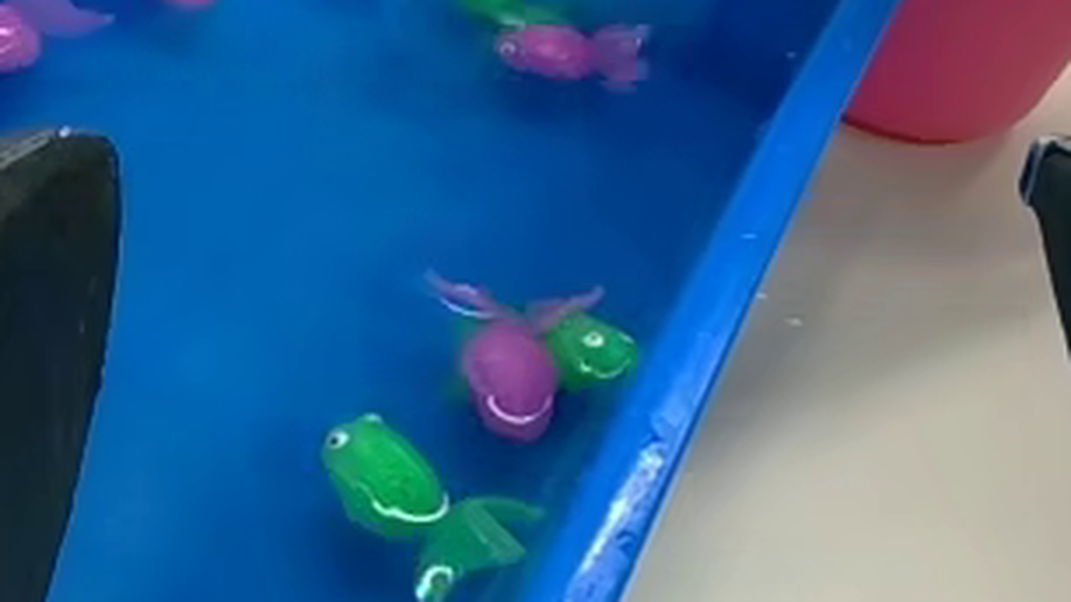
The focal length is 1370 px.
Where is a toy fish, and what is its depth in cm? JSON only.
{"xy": [512, 372], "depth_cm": 25.3}
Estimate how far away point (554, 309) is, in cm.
28.0
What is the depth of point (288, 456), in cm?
24.7
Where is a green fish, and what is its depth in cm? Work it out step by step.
Position in the image: (386, 484)
Edges: (327, 469), (494, 565)
Apparent span = √((494 - 327)² + (565 - 469)²) = 193 px
Real span ≈ 3.3 cm
Distance from the camera = focal length · real span / apparent span = 1370 · 3.3 / 193 = 23.4 cm
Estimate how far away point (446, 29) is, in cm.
34.5
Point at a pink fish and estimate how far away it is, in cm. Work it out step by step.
Position in the image: (558, 54)
Edges: (502, 57), (642, 57)
Apparent span = 642 - 502 = 140 px
Real span ≈ 3.7 cm
Distance from the camera = focal length · real span / apparent span = 1370 · 3.7 / 140 = 36.2 cm
